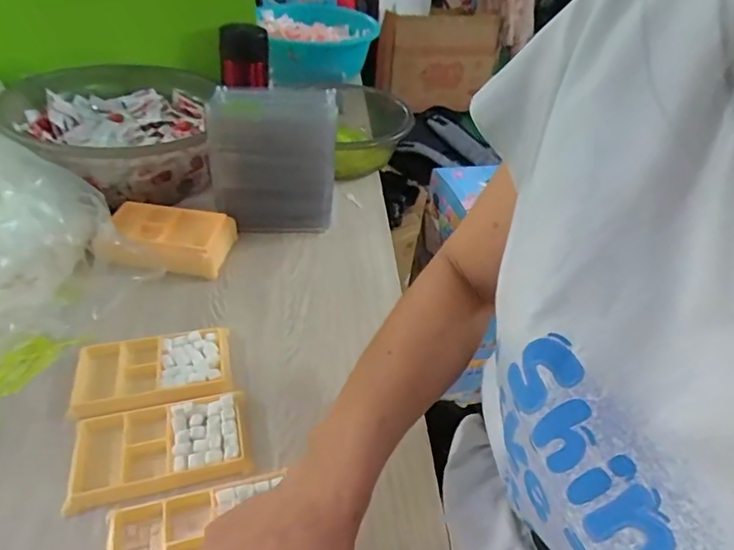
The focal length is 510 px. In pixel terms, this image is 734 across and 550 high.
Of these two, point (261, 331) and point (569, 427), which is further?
point (261, 331)

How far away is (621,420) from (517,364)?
4.7 centimetres

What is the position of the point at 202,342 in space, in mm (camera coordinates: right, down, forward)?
(-161, 66, 499)

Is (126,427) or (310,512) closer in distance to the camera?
(310,512)

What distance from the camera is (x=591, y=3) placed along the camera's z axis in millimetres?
228

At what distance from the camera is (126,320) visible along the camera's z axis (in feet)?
1.679

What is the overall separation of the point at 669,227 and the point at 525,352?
3.02 inches

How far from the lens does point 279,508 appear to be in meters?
0.304

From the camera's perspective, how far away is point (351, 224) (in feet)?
2.234

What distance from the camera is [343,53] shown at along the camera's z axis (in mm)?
1046

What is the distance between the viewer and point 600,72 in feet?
0.717

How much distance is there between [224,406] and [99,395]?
109 mm

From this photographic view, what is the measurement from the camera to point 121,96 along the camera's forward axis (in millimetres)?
795

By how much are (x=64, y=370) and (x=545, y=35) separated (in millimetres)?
475

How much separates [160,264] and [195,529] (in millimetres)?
304

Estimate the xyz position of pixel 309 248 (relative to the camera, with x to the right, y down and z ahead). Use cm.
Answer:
(-7.2, -3.3, 64.1)

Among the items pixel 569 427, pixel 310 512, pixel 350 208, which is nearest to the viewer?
pixel 569 427

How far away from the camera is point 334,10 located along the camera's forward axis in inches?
50.43

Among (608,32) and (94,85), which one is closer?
(608,32)

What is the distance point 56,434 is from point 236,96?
404 millimetres

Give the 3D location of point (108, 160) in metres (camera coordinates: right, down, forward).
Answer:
(-0.301, -0.134, 0.594)

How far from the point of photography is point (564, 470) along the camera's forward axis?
0.688ft

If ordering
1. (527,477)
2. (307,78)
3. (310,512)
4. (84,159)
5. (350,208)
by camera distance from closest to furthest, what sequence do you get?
(527,477) < (310,512) < (84,159) < (350,208) < (307,78)
